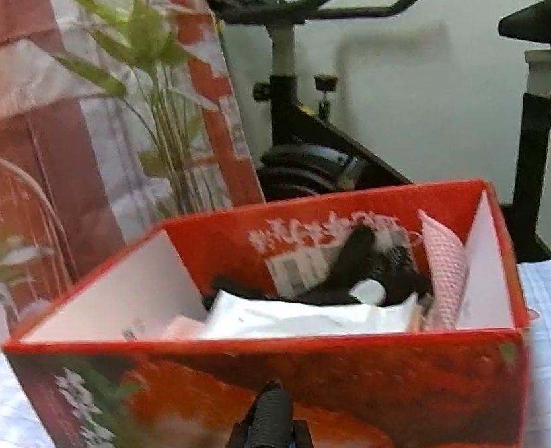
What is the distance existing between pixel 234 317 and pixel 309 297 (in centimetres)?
8.5

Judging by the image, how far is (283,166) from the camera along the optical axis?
3.884 feet

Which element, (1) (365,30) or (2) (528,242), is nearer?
(2) (528,242)

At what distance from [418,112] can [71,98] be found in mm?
862

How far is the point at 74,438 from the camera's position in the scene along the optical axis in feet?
0.930

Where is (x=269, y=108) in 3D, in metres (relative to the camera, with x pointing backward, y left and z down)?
(-1.176, 0.013, -0.280)

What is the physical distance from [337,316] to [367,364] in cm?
14.5

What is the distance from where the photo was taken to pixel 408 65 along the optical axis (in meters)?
1.225

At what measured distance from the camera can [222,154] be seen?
1049 millimetres

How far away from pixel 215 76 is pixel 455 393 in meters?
0.963

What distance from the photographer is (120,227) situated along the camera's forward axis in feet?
2.776

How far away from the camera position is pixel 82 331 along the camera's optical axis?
0.338 m

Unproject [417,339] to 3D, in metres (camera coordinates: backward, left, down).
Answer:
(-0.178, -0.054, 0.043)

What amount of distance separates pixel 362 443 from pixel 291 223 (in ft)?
0.793

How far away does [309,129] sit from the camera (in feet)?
3.740

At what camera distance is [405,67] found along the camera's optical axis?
1230 millimetres

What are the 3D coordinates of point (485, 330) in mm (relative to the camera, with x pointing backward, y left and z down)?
(-170, -78, 37)

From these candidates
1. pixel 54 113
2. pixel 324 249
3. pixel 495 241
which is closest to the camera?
pixel 495 241

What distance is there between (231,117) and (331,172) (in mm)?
257

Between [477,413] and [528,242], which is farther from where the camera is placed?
[528,242]

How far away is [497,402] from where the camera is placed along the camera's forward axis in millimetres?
175

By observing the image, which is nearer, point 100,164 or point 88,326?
point 88,326

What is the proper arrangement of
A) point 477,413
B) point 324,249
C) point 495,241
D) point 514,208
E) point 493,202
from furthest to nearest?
point 514,208
point 324,249
point 493,202
point 495,241
point 477,413
